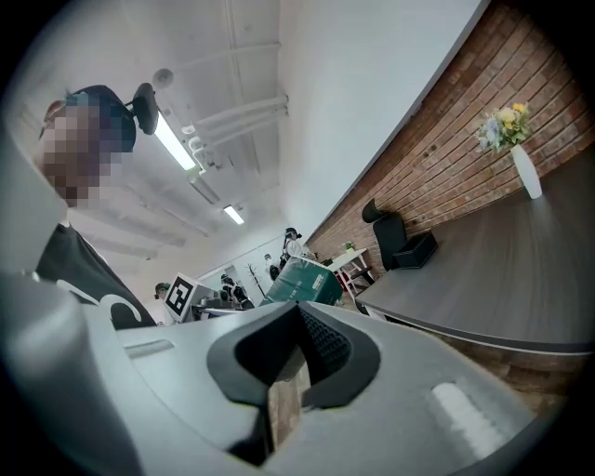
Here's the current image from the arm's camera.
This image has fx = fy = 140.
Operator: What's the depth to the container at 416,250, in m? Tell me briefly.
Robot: It's about 0.51 m away.
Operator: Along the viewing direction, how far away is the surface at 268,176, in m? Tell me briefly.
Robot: Roughly 3.06 m from the viewpoint.
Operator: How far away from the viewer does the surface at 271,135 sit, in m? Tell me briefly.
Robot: The depth is 2.05 m.
